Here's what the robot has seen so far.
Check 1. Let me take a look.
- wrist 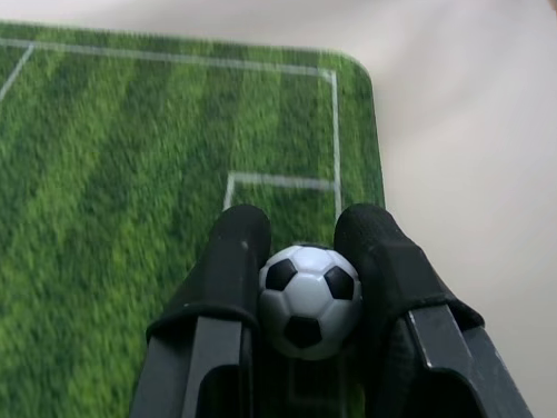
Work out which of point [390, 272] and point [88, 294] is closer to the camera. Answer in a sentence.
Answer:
Pretty sure it's point [390, 272].
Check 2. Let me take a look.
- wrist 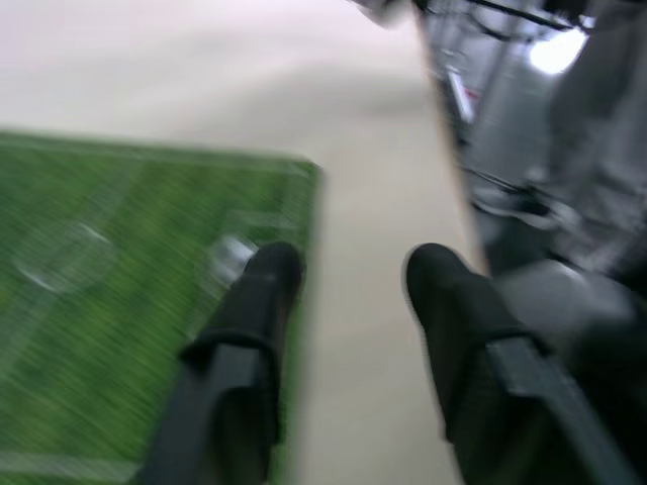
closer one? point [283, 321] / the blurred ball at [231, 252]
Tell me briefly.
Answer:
Closer: point [283, 321]
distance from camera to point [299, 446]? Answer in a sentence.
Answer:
It's roughly 13.9 centimetres from the lens.
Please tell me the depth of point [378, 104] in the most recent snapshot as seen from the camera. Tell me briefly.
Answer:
Roughly 30.7 centimetres from the viewpoint.
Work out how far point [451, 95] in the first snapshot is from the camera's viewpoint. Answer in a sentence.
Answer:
Point [451, 95] in the first snapshot sits about 15.5 centimetres away.
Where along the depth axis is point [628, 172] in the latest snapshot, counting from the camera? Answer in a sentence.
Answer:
It's roughly 87.3 centimetres from the lens.
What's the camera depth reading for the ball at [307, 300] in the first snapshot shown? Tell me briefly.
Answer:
7.8 centimetres or so.
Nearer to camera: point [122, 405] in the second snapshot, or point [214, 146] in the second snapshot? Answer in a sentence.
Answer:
That would be point [122, 405] in the second snapshot.
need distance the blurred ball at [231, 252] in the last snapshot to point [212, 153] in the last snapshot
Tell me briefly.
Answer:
Best guess: 9.1 centimetres.
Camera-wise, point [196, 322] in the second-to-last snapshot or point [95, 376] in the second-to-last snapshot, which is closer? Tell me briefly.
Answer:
Closer: point [196, 322] in the second-to-last snapshot
